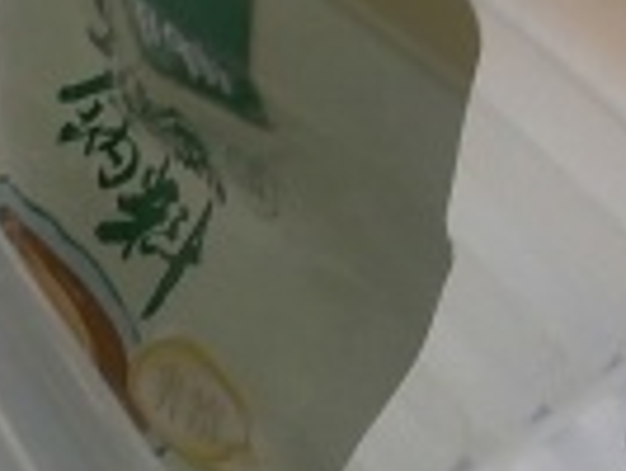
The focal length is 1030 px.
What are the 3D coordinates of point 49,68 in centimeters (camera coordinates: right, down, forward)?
(-5.0, -3.2, 19.0)

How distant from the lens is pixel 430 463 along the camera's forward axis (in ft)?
0.780

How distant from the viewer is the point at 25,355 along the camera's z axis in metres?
0.255

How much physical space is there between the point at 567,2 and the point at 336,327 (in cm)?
15.7

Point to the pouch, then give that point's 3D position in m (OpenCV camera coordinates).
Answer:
(223, 195), at (-0.015, -0.006, 0.165)

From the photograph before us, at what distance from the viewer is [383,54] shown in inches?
4.05

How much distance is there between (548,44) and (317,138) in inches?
6.97

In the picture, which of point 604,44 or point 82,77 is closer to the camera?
point 82,77

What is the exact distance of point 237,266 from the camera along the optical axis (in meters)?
0.166

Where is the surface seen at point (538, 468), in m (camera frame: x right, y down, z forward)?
(0.051, 0.055, 0.260)

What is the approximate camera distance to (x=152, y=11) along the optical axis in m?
0.128

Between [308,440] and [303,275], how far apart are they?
0.029m

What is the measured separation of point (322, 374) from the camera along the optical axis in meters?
0.157

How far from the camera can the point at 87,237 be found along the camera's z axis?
0.190 metres

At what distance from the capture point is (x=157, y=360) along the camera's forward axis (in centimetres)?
18.4

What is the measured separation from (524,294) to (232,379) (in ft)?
0.347
